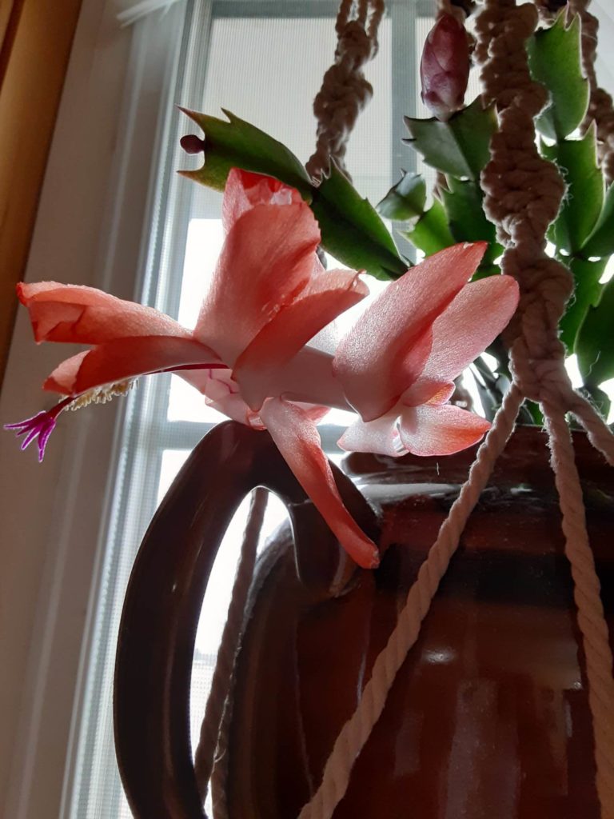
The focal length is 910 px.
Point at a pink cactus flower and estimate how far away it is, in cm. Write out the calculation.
Pixel: (281, 345)
Edge pixels: (31, 320), (473, 357)
Size in pixels = sqrt((473 - 31)^2 + (357 - 320)^2) = 444 px
True size: about 6.8 cm
Distance = focal length * true size / size in pixels = 910 * 6.8 / 444 = 13.9 cm
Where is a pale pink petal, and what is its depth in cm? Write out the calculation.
Pixel: (400, 330)
Edge pixels: (349, 402), (480, 241)
Size in pixels = sqrt((480 - 349)^2 + (402 - 241)^2) = 208 px
True size: about 3.2 cm
Distance = focal length * true size / size in pixels = 910 * 3.2 / 208 = 14.0 cm
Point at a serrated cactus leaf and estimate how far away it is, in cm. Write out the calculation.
Pixel: (559, 76)
Edge pixels: (559, 13), (563, 138)
Size in pixels = sqrt((563 - 559)^2 + (138 - 13)^2) = 125 px
True size: about 2.9 cm
Distance = focal length * true size / size in pixels = 910 * 2.9 / 125 = 21.1 cm
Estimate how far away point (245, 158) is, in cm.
19.4
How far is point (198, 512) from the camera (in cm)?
14.2
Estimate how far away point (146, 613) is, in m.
0.139
